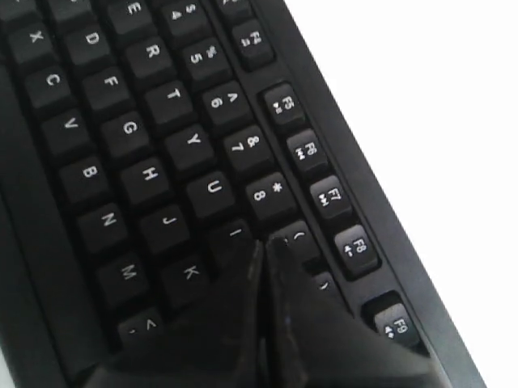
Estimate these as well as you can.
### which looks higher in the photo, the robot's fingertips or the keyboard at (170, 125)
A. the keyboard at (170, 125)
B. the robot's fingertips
A

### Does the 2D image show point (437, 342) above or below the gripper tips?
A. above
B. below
B

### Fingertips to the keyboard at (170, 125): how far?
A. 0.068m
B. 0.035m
A

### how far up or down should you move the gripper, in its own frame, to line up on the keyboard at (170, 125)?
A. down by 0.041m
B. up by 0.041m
B

